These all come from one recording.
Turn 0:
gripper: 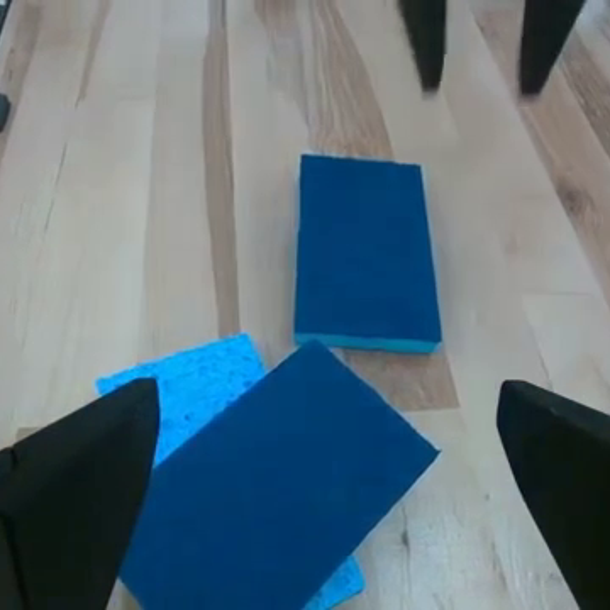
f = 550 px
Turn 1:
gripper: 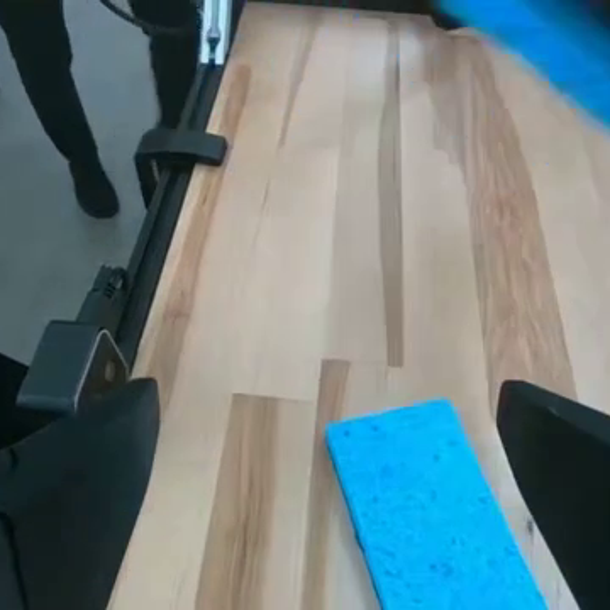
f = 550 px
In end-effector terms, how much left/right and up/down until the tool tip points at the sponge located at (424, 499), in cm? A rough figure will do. right by 6 cm, down by 11 cm
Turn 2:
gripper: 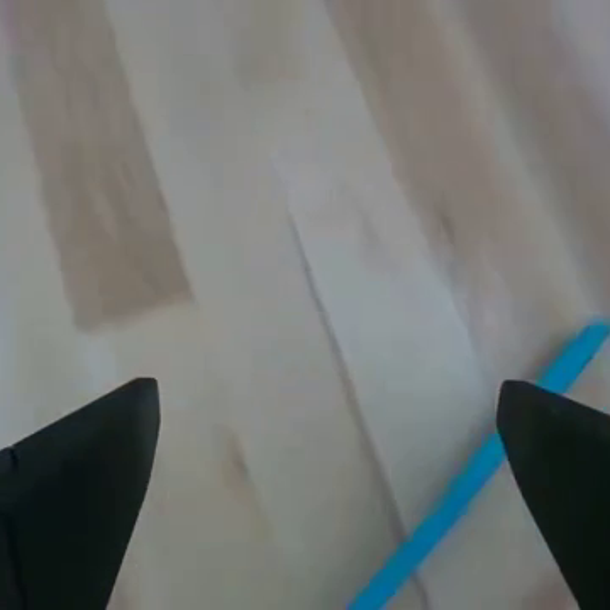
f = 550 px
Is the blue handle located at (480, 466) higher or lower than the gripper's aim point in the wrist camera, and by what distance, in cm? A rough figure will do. down by 6 cm
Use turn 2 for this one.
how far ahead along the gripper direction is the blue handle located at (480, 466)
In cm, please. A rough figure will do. 6 cm
